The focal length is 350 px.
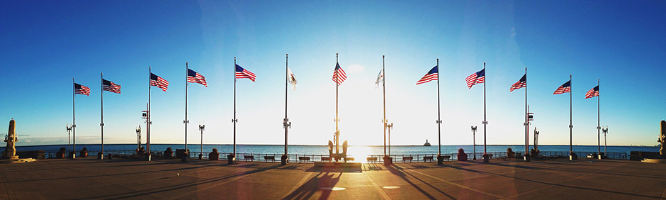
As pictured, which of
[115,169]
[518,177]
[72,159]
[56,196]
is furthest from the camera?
[72,159]

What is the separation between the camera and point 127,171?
24719 mm

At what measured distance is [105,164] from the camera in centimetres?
3159

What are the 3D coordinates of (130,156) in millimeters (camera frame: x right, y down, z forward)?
(-23526, 6551, 40219)

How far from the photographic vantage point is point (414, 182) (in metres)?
19.2

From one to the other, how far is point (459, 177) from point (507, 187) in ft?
14.4

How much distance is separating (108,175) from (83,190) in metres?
7.03

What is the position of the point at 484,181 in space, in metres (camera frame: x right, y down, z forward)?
(8.44, 4.57, 19.30)

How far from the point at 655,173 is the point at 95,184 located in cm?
3555

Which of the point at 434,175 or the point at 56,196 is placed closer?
the point at 56,196

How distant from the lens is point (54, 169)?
26.3 meters

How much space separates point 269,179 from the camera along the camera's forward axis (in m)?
20.6

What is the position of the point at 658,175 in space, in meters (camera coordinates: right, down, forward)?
(21.51, 4.98, 22.84)

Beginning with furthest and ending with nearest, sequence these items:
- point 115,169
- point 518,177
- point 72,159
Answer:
point 72,159, point 115,169, point 518,177

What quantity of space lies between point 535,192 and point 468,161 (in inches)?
879

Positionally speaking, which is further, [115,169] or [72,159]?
[72,159]

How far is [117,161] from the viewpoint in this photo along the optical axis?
120 feet

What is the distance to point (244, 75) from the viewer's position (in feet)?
106

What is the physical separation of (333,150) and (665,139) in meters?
37.1

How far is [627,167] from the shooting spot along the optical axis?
96.5ft

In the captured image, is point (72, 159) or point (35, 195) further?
point (72, 159)

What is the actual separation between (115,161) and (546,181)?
128ft

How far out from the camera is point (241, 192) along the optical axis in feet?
50.7
